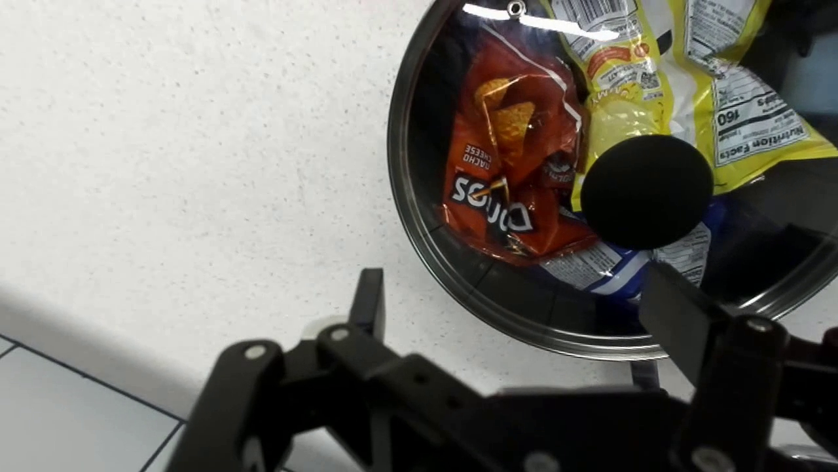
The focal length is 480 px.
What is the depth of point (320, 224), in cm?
40.6
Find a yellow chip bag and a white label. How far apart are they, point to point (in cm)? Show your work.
Yellow chip bag: at (656, 50), depth ≈ 25.1 cm
White label: at (757, 125), depth ≈ 24.0 cm
Gap in the image plane ≈ 6.2 cm
Depth gap = 25.1 - 24.0 = 1.1 cm
Straight-line distance = √(gap in the image plane² + depth gap²) = √(6.2² + 1.1²) = 6.3 cm
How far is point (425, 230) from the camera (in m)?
0.326
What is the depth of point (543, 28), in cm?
28.3
